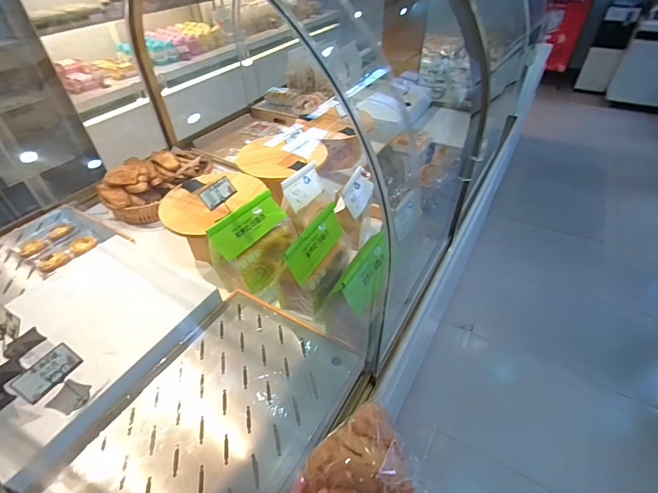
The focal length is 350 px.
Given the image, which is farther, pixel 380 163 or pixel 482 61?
pixel 380 163

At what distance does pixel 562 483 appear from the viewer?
1778 mm

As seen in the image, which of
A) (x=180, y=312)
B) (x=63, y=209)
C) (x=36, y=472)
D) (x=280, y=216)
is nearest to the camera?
(x=36, y=472)

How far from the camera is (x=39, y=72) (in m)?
1.756

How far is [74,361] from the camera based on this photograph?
610 mm

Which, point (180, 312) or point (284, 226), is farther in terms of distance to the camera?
point (284, 226)

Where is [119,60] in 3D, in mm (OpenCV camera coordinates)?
(-1291, -1150, 2185)

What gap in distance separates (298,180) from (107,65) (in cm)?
200.6

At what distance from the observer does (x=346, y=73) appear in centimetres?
169.9

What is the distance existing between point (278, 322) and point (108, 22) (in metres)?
2.198

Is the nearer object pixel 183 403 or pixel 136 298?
pixel 183 403

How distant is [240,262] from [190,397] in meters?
0.302

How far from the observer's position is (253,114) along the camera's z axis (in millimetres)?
1657

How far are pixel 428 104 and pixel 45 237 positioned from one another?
5.034 ft

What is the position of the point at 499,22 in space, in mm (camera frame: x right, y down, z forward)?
(550, -724, 1144)

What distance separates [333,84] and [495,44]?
0.768 m

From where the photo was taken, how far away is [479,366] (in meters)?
2.214

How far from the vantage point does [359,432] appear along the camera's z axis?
325mm

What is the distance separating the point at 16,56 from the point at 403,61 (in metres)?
1.820

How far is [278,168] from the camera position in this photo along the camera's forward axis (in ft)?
3.506

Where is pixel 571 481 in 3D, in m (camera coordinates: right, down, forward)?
(1.187, 1.151, 1.731)

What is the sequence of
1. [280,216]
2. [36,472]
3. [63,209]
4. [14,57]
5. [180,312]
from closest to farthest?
[36,472]
[180,312]
[280,216]
[63,209]
[14,57]

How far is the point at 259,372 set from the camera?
691 millimetres
